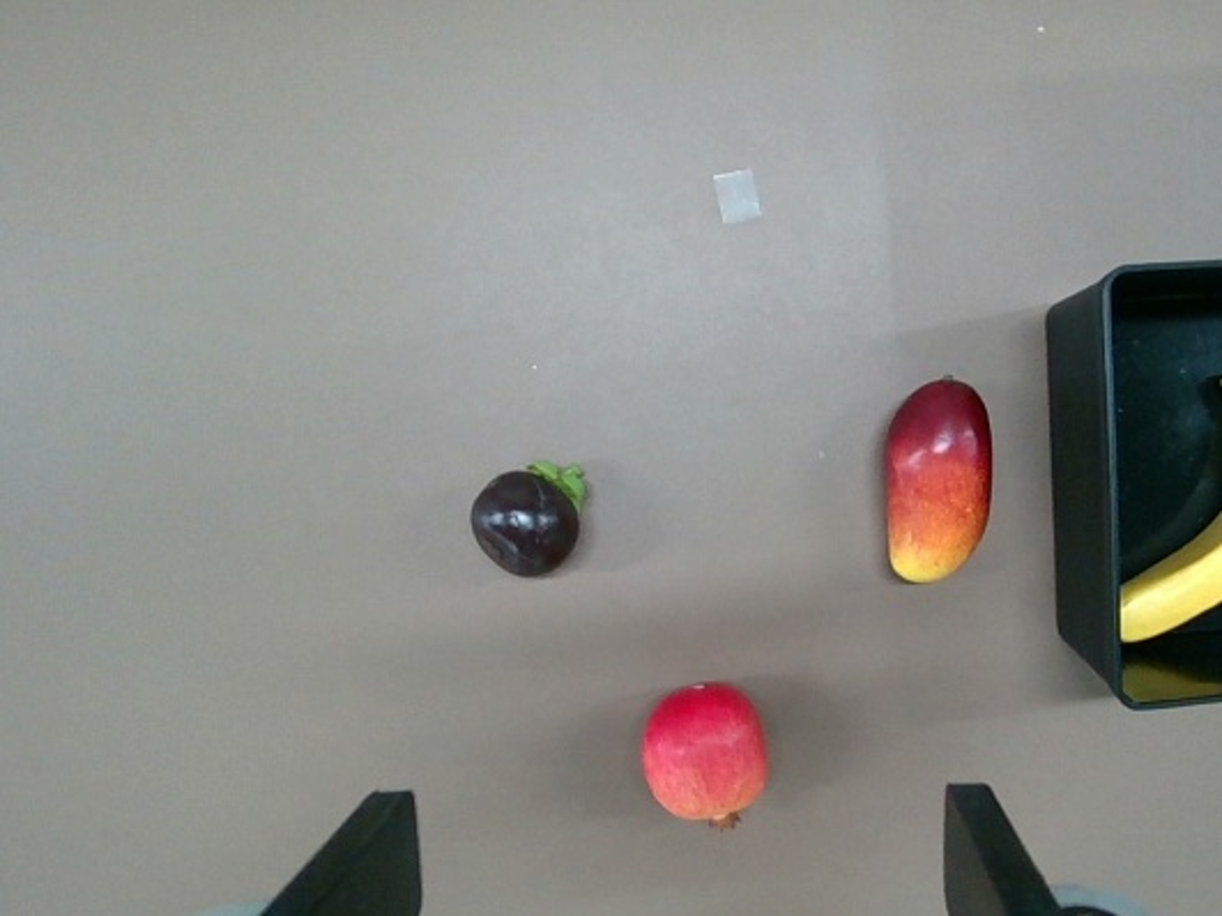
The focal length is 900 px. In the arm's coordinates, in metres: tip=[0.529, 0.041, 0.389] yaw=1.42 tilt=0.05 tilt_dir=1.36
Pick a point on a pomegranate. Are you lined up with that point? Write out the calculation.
Pomegranate: pixel (705, 749)
Going straight down, the gripper lands at: (695, 513)
Error right in the image ≈ 0.002 m
Error up in the image ≈ -0.125 m
Image right, in the arm's axes = (cos(yaw), sin(yaw)) = (cos(1.42), sin(1.42)) = (0.150, 0.989)
Image up, in the arm's axes = (-sin(yaw), cos(yaw)) = (-0.989, 0.150)
Move = error right × image right + error up × image up = 0.002 × (0.150, 0.989) + (-0.125) × (-0.989, 0.150) = (0.124, -0.017) m
Goal = tip + move = (0.529, 0.041) + (0.124, -0.017) = (0.653, 0.024) m
Length of the move = √(0.124² + (-0.017)²) = 0.125 m
Lined up (within 0.02 m)? 0.125 ≥ 0.02, so no
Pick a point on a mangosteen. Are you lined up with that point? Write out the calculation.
Mangosteen: pixel (528, 521)
Going straight down, the gripper lands at: (695, 513)
Error right in the image ≈ -0.093 m
Error up in the image ≈ 0.006 m
Image right, in the arm's axes = (cos(yaw), sin(yaw)) = (cos(1.42), sin(1.42)) = (0.150, 0.989)
Image up, in the arm's axes = (-sin(yaw), cos(yaw)) = (-0.989, 0.150)
Move = error right × image right + error up × image up = -0.093 × (0.150, 0.989) + 0.006 × (-0.989, 0.150) = (-0.020, -0.091) m
Goal = tip + move = (0.529, 0.041) + (-0.020, -0.091) = (0.509, -0.050) m
Length of the move = √((-0.020)² + (-0.091)²) = 0.093 m
Lined up (within 0.02 m)? 0.093 ≥ 0.02, so no
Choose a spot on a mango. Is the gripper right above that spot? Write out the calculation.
Mango: pixel (940, 479)
Going straight down, the gripper lands at: (695, 513)
Error right in the image ≈ 0.141 m
Error up in the image ≈ 0.021 m
Image right, in the arm's axes = (cos(yaw), sin(yaw)) = (cos(1.42), sin(1.42)) = (0.150, 0.989)
Image up, in the arm's axes = (-sin(yaw), cos(yaw)) = (-0.989, 0.150)
Move = error right × image right + error up × image up = 0.141 × (0.150, 0.989) + 0.021 × (-0.989, 0.150) = (0.000, 0.143) m
Goal = tip + move = (0.529, 0.041) + (0.000, 0.143) = (0.529, 0.184) m
Length of the move = √(0.000² + 0.143²) = 0.143 m
Lined up (within 0.02 m)? 0.143 ≥ 0.02, so no
